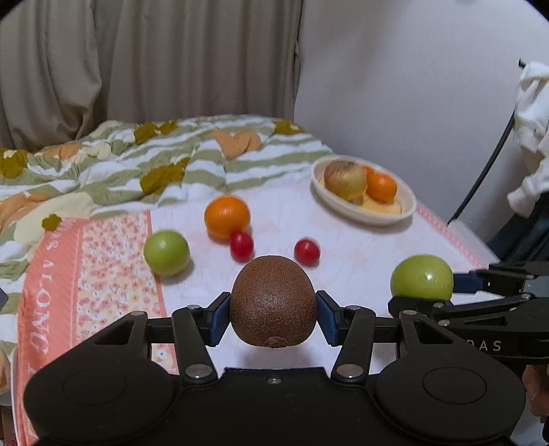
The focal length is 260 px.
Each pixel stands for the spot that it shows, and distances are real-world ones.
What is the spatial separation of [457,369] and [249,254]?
26.2cm

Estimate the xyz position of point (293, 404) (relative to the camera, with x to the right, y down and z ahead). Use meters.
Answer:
(0.004, 0.038, 0.051)

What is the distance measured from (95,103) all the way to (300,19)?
1215 mm

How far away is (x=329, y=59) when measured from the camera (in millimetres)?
1035

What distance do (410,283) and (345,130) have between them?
1134 millimetres

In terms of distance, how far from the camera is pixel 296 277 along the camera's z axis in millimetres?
141

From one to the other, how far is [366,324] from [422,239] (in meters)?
0.36

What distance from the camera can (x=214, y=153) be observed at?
2.679ft

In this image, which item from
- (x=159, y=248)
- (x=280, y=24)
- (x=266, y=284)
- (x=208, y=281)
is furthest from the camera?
(x=280, y=24)

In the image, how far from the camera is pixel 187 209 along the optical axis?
361 millimetres

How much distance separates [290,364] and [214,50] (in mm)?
1467

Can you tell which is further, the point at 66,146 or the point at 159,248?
the point at 66,146

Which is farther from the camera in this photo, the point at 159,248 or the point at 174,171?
the point at 174,171

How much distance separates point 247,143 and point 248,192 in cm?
62.6

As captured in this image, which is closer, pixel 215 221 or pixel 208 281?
pixel 208 281

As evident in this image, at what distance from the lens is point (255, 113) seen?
1.50 m

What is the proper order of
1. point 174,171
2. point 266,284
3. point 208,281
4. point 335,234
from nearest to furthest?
point 266,284, point 208,281, point 335,234, point 174,171

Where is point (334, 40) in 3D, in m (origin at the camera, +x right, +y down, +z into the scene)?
(0.294, -0.972, 0.953)

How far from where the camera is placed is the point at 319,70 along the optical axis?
1.12 m

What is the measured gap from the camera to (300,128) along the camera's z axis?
1.30m

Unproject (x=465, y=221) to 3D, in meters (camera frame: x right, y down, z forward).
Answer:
(0.664, -0.063, 0.713)

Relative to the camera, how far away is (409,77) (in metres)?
0.73

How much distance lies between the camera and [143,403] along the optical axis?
0.04 metres
